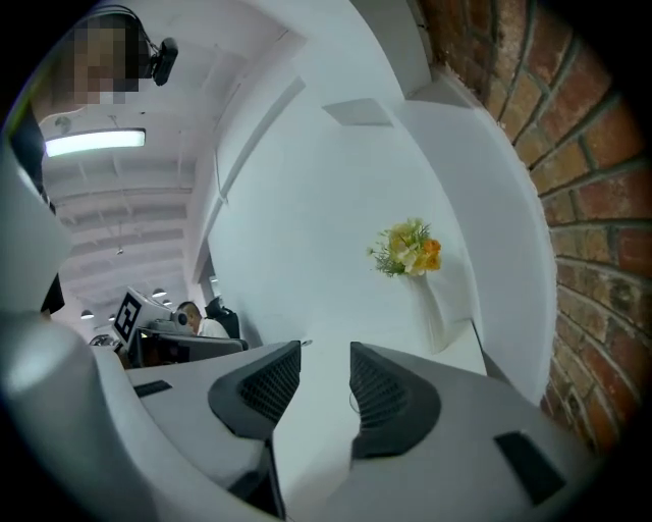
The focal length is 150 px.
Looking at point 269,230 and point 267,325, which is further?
point 267,325

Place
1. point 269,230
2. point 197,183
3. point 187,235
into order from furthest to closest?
point 187,235 > point 197,183 > point 269,230

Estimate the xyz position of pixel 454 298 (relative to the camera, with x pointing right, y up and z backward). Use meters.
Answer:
(0.405, -0.112, -0.397)

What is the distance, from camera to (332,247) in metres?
0.66

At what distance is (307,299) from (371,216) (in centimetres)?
52.3

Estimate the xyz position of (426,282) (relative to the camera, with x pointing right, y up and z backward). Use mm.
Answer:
(251, -51, -346)

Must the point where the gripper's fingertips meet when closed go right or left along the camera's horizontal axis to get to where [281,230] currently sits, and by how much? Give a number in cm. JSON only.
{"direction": "left", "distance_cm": 24.5}

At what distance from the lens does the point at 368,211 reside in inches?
21.05

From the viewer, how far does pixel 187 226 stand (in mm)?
2735

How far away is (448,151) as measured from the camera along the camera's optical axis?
0.25 m

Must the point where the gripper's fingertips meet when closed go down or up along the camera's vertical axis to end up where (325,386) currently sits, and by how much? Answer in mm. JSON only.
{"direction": "down", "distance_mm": 304}

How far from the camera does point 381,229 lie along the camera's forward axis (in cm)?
51.7

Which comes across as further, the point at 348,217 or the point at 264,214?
the point at 264,214

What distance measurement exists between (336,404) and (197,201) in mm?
2979

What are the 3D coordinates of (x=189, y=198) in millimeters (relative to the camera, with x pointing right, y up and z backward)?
(-2707, 1278, -2341)

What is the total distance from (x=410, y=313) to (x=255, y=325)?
1.30 meters

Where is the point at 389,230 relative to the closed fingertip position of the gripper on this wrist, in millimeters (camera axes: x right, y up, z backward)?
(165, 132, -257)

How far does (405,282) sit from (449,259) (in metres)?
0.19

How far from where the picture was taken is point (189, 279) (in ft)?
11.71

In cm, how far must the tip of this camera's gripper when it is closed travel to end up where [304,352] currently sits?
65.4

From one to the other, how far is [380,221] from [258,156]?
38.20 inches

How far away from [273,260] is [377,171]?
2.440 feet

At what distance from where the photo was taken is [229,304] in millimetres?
1656

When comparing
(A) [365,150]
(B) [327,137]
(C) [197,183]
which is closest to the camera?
(A) [365,150]

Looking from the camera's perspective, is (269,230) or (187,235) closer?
(269,230)

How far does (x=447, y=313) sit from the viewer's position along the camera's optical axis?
0.41 metres

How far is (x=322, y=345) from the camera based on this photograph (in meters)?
0.66
